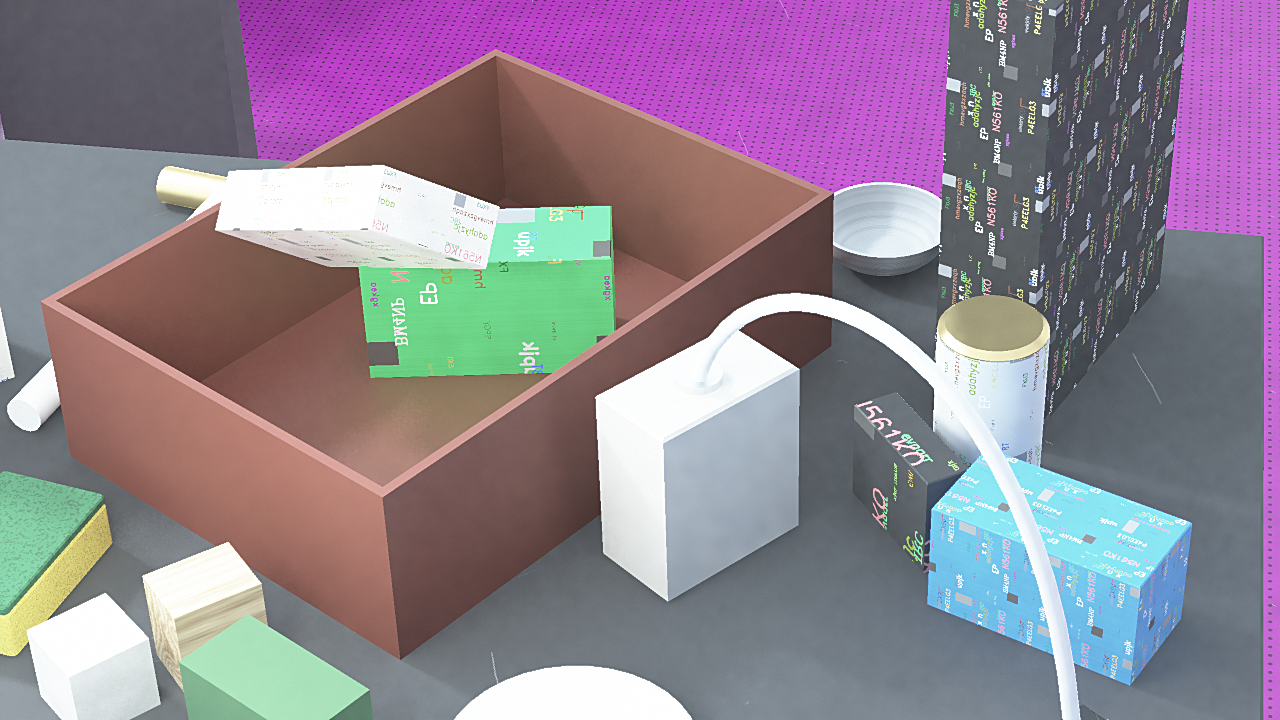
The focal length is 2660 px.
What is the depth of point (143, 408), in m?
1.59
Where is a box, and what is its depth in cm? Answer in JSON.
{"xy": [1089, 555], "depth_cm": 147.0}
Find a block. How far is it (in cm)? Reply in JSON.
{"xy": [199, 602], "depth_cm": 147.9}
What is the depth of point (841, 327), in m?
1.78
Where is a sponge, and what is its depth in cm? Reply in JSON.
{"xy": [44, 550], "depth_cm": 155.5}
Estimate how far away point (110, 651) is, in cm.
146.5
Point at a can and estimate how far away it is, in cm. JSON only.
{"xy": [994, 374], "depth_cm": 155.0}
